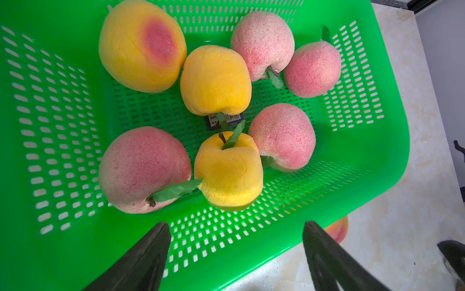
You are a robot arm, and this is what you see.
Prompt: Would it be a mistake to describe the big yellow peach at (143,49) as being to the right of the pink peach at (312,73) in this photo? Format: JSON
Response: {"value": "yes"}

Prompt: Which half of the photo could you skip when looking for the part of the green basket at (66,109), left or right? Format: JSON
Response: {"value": "right"}

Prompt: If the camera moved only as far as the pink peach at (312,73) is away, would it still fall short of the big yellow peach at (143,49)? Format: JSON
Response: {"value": "no"}

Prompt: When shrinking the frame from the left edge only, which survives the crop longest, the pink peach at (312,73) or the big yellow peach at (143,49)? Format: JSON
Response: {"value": "the pink peach"}

